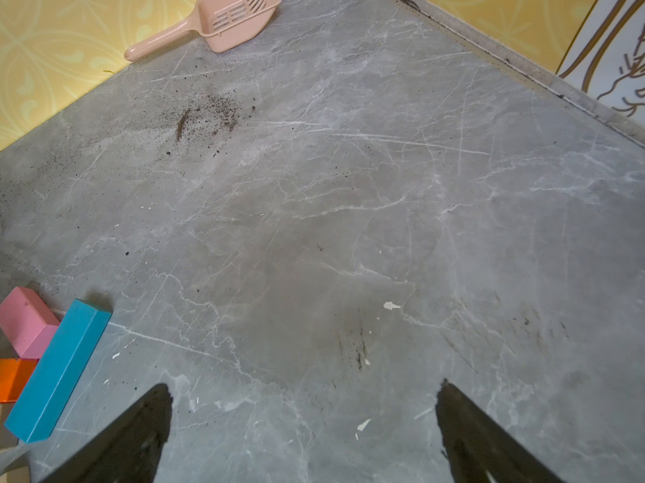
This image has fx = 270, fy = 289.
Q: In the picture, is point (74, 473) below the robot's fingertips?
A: Yes.
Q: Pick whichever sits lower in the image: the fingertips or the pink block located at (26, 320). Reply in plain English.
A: In the image, the fingertips appear lower than the pink block located at (26, 320).
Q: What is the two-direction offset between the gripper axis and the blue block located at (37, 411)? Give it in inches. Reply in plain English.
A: The alignment correction needed for the blue block located at (37, 411) in the gripper's own frame is 7.5 in to the left and 3.9 in down.
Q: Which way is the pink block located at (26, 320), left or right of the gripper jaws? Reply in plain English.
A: From the hand's current position, the pink block located at (26, 320) is to the left.
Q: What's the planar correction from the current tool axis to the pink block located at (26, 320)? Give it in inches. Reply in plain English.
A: To center the pink block located at (26, 320) on the tool axis, the gripper moves 9.0 in to the left and 2.6 in down.
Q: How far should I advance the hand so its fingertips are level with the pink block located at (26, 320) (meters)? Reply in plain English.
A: Measured along the approach axis, the fingertips are short of the pink block located at (26, 320) by 0.112 m.
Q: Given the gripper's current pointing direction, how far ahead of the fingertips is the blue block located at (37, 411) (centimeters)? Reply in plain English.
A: The blue block located at (37, 411) lies ahead of the gripper tips, along the gripper axis, by 6.1 cm.
